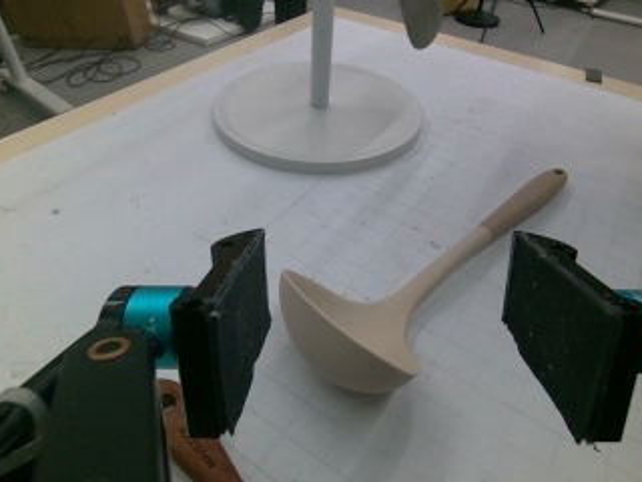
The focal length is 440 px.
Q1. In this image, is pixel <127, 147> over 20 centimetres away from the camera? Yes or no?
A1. Yes.

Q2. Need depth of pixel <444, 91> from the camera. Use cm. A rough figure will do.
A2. 50 centimetres.

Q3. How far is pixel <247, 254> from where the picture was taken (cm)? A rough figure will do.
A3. 9 centimetres.

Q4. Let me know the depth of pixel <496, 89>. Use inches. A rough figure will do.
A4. 20 inches.

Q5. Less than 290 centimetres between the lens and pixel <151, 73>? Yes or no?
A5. Yes.

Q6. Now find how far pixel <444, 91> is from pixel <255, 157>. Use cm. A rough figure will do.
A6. 26 centimetres.

